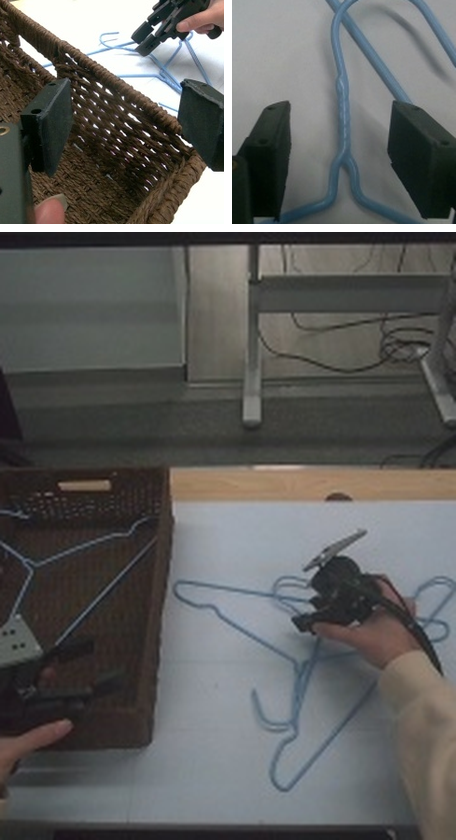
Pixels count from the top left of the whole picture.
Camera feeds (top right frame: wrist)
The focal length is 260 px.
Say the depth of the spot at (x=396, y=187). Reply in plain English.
In this image, the depth of the spot at (x=396, y=187) is roughly 11.8cm.
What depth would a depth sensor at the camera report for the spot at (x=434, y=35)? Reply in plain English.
In this image, the depth of the spot at (x=434, y=35) is roughly 13.5cm.
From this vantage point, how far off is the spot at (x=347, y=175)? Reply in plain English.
In camera coordinates, the spot at (x=347, y=175) has a depth of 11.8cm.
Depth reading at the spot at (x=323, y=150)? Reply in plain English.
The spot at (x=323, y=150) lies at roughly 12.0cm from the camera.
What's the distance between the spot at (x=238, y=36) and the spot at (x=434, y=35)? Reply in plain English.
The segment joining the spot at (x=238, y=36) and the spot at (x=434, y=35) has a length of 10.1cm.
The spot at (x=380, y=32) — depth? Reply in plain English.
The spot at (x=380, y=32) appears at a camera distance of 13.4cm.
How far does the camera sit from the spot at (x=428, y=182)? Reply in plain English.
The camera is separated from the spot at (x=428, y=182) by 7.4cm.
